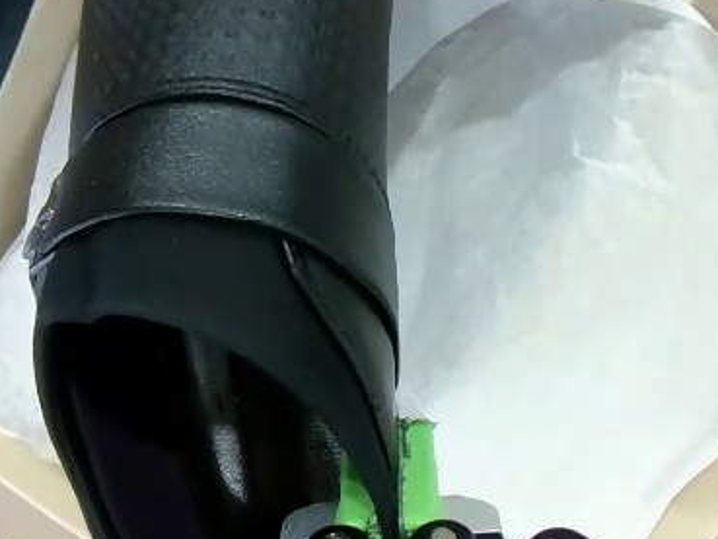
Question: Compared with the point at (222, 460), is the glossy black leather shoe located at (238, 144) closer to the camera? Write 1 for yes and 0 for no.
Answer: 1

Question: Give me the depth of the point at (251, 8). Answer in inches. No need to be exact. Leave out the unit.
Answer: 5

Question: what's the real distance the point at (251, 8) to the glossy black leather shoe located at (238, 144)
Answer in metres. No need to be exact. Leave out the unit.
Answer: 0.03

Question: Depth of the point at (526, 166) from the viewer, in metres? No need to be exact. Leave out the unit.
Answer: 0.24

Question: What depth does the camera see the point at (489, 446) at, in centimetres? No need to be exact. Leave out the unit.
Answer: 27

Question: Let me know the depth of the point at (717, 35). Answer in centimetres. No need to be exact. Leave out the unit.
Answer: 21

